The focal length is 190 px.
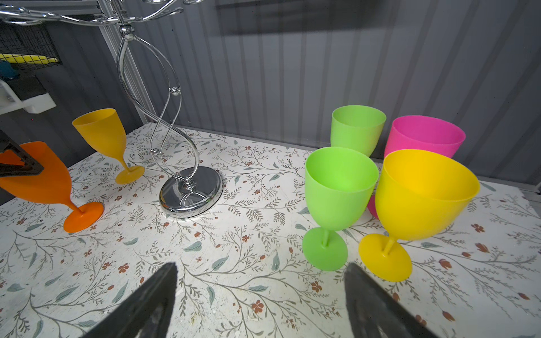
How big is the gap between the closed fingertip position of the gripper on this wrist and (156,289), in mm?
45

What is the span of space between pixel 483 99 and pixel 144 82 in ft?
3.269

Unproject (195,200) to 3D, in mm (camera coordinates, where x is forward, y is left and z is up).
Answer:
(409, 141, -73)

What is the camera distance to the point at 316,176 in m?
0.269

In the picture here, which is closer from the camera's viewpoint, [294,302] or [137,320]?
[137,320]

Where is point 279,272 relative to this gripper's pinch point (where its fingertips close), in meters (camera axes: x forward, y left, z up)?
(0.209, -0.031, -0.111)

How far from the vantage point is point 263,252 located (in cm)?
33.2

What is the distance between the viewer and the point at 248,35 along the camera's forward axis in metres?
0.490

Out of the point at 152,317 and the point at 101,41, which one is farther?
the point at 101,41

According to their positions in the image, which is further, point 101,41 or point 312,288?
point 101,41

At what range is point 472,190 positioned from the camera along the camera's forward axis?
19.2 centimetres

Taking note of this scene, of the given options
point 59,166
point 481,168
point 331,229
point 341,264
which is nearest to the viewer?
point 331,229

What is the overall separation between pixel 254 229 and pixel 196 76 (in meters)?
0.515

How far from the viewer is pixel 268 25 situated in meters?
0.459

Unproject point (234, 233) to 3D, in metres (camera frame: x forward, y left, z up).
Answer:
(0.365, 0.050, -0.124)

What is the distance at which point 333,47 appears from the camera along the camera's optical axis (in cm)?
42.7

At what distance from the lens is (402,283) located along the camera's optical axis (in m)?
0.277

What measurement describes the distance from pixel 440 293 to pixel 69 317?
537 mm

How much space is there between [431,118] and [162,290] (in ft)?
1.283

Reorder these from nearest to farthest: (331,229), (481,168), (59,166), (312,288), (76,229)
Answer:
(331,229) < (312,288) < (59,166) < (76,229) < (481,168)

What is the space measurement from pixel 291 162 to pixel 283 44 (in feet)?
0.910

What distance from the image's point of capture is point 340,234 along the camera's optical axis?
0.345 metres

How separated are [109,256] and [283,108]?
0.515m

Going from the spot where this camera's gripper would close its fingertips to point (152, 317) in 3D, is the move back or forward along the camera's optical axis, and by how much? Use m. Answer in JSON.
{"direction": "back", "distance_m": 0.021}

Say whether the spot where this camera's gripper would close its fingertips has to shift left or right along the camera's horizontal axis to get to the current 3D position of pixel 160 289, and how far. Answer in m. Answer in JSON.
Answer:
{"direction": "left", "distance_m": 0.039}

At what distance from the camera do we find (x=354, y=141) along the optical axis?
310 millimetres

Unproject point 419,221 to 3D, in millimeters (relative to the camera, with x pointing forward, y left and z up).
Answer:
(202, -170, -57)
